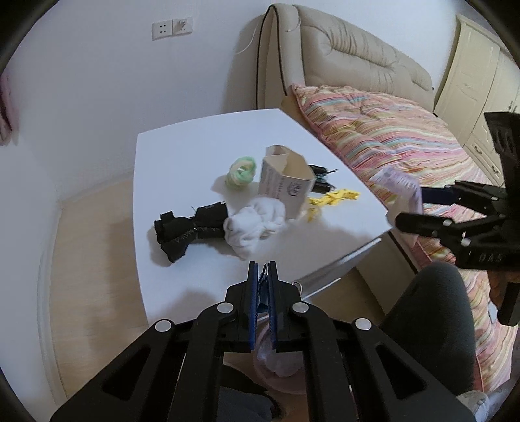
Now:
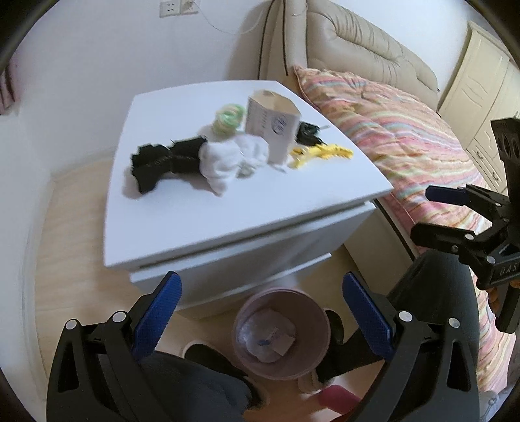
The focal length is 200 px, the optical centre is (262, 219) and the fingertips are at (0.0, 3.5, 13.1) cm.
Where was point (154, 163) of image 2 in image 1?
[181, 238]
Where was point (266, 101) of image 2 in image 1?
[280, 161]
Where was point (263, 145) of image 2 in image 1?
[280, 208]
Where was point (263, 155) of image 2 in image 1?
[281, 217]
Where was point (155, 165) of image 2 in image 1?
[183, 239]
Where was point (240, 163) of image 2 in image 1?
[262, 231]
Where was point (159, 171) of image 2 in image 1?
[186, 242]
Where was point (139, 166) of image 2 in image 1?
[167, 241]
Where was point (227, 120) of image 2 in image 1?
[241, 177]
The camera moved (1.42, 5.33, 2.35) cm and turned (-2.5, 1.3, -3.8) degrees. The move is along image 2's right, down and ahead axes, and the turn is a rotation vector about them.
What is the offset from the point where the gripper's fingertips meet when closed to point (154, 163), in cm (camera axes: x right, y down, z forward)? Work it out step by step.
In image 1: (181, 238)
Lens distortion: too large to triangulate
Depth: about 15.1 cm
Right of the camera: about -9.4 cm
Down from the camera: about -4.9 cm
Offset = (right, down, depth) - fingertips = (-9.4, -4.9, 15.1) - (0.0, 3.5, 13.1) = (-9.4, -8.4, 2.0) cm
Between the fingers? no
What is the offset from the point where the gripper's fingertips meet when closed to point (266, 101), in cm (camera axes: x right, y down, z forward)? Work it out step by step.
In image 1: (280, 161)
Lens distortion: too large to triangulate
Depth: about 17.8 cm
Right of the camera: about 0.5 cm
Down from the camera: about -12.1 cm
Offset = (right, down, depth) - fingertips = (0.5, -12.1, 17.8) - (0.0, 3.5, 13.1) = (0.5, -15.6, 4.7) cm
Between the fingers? no
